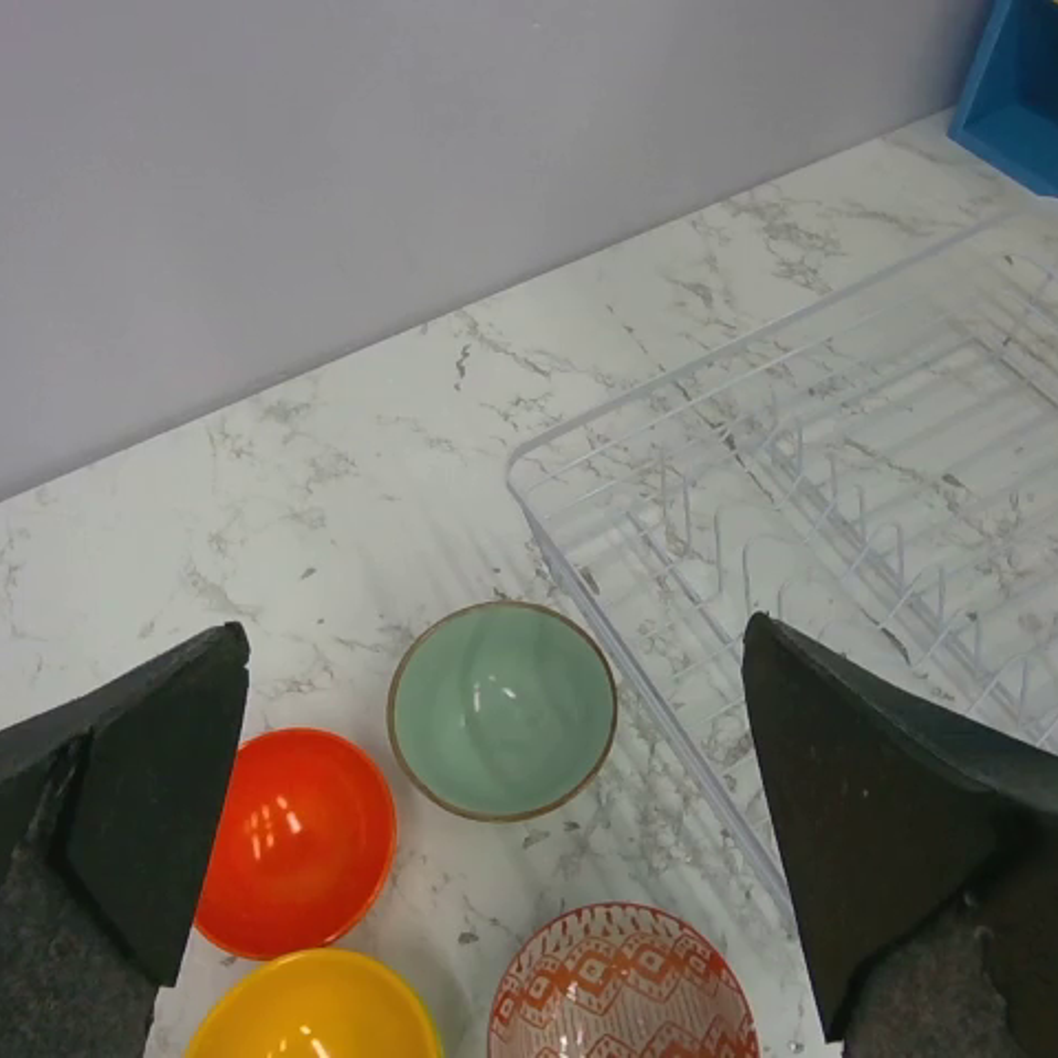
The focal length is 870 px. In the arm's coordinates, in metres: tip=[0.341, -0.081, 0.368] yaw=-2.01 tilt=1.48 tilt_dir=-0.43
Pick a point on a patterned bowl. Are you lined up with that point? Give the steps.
Patterned bowl: pixel (613, 979)
Where the gripper would land if lowered vertically: (571, 940)
Gap right in the image ≈ 0.019 m
Gap up in the image ≈ -0.014 m
Image right, in the arm's axes = (cos(yaw), sin(yaw)) = (cos(-2.01), sin(-2.01)) = (-0.425, -0.905)
Image up, in the arm's axes = (-sin(yaw), cos(yaw)) = (0.905, -0.425)
Move = gap right × image right + gap up × image up = 0.019 × (-0.425, -0.905) + (-0.014) × (0.905, -0.425) = (-0.021, -0.011) m
New position = tip + move = (0.341, -0.081) + (-0.021, -0.011) = (0.320, -0.092) m
Distance to move = √((-0.021)² + (-0.011)²) = 0.024 m
Lined up (within 0.02 m)? 0.024 ≥ 0.02, so no
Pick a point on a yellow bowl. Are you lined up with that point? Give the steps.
Yellow bowl: pixel (325, 1001)
Where the gripper would land if lowered vertically: (571, 940)
Gap right in the image ≈ -0.112 m
Gap up in the image ≈ -0.026 m
Image right, in the arm's axes = (cos(yaw), sin(yaw)) = (cos(-2.01), sin(-2.01)) = (-0.425, -0.905)
Image up, in the arm's axes = (-sin(yaw), cos(yaw)) = (0.905, -0.425)
Move = gap right × image right + gap up × image up = -0.112 × (-0.425, -0.905) + (-0.026) × (0.905, -0.425) = (0.024, 0.112) m
New position = tip + move = (0.341, -0.081) + (0.024, 0.112) = (0.365, 0.031) m
Distance to move = √(0.024² + 0.112²) = 0.115 m
Lined up (within 0.02 m)? 0.115 ≥ 0.02, so no
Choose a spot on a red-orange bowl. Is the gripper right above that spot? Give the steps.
Red-orange bowl: pixel (305, 838)
Where the gripper would land if lowered vertically: (571, 940)
Gap right in the image ≈ -0.140 m
Gap up in the image ≈ 0.054 m
Image right, in the arm's axes = (cos(yaw), sin(yaw)) = (cos(-2.01), sin(-2.01)) = (-0.425, -0.905)
Image up, in the arm's axes = (-sin(yaw), cos(yaw)) = (0.905, -0.425)
Move = gap right × image right + gap up × image up = -0.140 × (-0.425, -0.905) + 0.054 × (0.905, -0.425) = (0.108, 0.104) m
New position = tip + move = (0.341, -0.081) + (0.108, 0.104) = (0.449, 0.023) m
Distance to move = √(0.108² + 0.104²) = 0.150 m
Lined up (within 0.02 m)? 0.150 ≥ 0.02, so no
